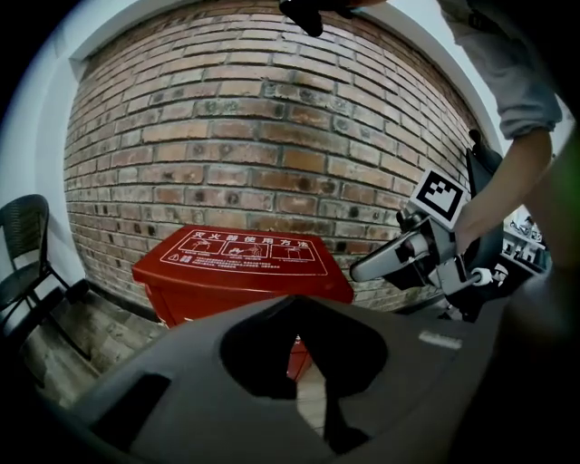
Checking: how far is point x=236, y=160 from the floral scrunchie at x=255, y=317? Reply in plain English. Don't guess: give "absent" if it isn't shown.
absent
Give a pixel on any box, and its distance along the optical axis in cm. Don't guess: give "absent" if it isn't shown.
x=239, y=258, 22.2 centimeters
